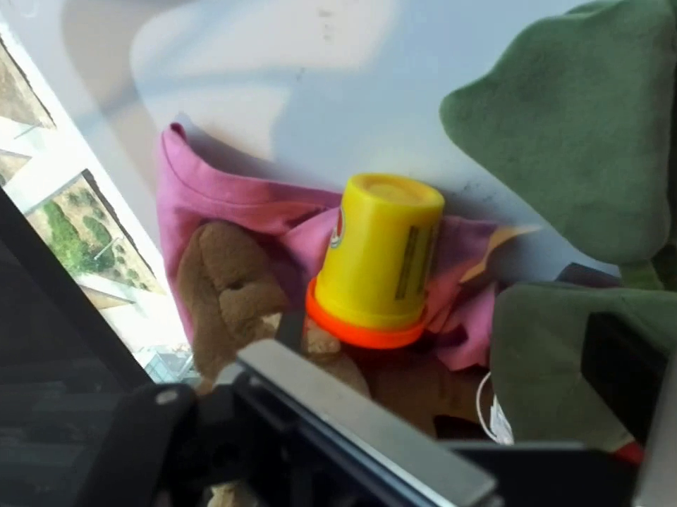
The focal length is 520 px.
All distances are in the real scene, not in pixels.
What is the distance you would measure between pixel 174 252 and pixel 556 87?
0.563 feet

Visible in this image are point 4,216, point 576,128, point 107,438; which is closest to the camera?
point 107,438

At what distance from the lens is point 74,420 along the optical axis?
1.04 metres

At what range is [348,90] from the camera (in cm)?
19.4

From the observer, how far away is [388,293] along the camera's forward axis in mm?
196

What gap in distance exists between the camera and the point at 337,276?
20.1 centimetres

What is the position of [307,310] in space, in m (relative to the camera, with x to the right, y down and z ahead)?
(-0.013, 0.024, 0.218)

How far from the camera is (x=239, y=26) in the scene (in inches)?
7.55

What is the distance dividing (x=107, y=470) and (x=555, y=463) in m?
0.07

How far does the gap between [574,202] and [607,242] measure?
16 mm

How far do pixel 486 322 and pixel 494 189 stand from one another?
5.6cm

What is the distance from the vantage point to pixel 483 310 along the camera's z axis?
216mm

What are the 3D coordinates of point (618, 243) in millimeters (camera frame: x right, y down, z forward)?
(82, -3, 150)

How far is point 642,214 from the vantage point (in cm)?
14.3

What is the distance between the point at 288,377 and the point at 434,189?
118 millimetres

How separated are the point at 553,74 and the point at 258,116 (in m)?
0.12

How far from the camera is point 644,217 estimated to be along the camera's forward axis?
143mm

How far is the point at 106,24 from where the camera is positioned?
0.21 meters

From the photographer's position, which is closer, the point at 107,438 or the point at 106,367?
the point at 107,438

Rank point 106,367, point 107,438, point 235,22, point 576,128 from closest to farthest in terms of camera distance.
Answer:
point 107,438
point 576,128
point 235,22
point 106,367

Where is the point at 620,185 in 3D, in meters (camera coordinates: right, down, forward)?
(0.079, -0.019, 0.143)

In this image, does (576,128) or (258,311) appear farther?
(258,311)

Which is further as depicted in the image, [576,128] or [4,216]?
[4,216]
